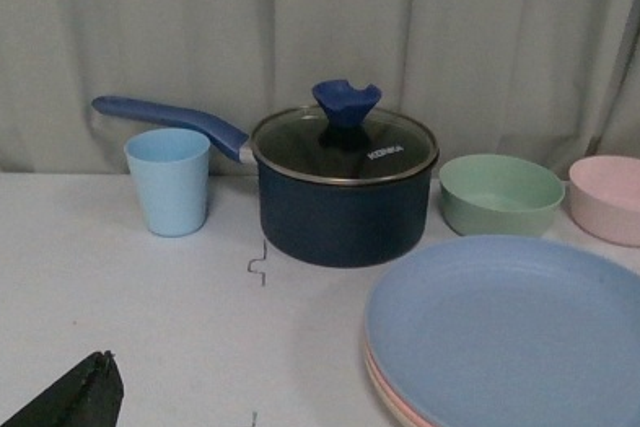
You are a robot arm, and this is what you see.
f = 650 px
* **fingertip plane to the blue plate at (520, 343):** 28.9 centimetres.
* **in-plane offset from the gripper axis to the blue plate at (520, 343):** 14.4 centimetres to the right, 24.5 centimetres down.
